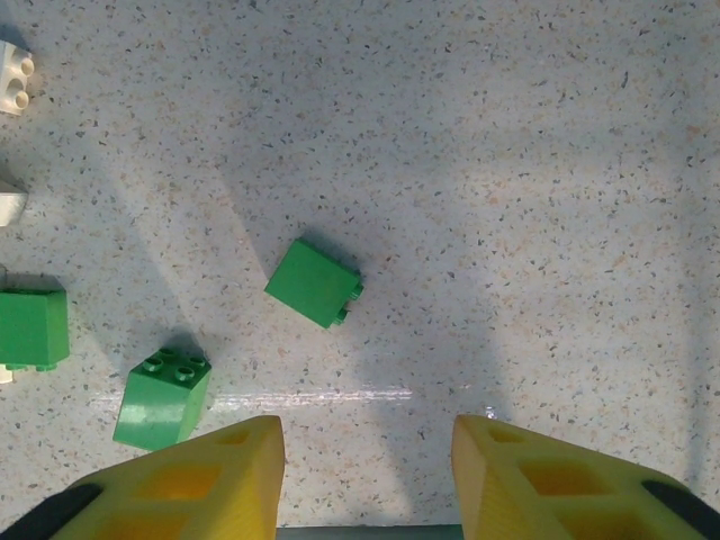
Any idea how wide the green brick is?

39 millimeters

